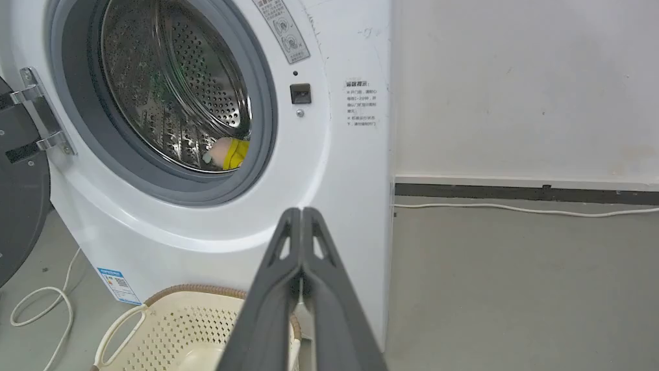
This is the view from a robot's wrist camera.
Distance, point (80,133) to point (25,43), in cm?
roughly 13.8 cm
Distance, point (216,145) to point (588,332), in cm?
roughly 79.4 cm
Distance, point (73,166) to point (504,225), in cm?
roughly 97.3 cm
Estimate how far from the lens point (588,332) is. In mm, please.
It's roughly 605 mm from the lens.
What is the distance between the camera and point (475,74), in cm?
Looks like 80.3 cm.
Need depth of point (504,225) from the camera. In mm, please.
867 mm.
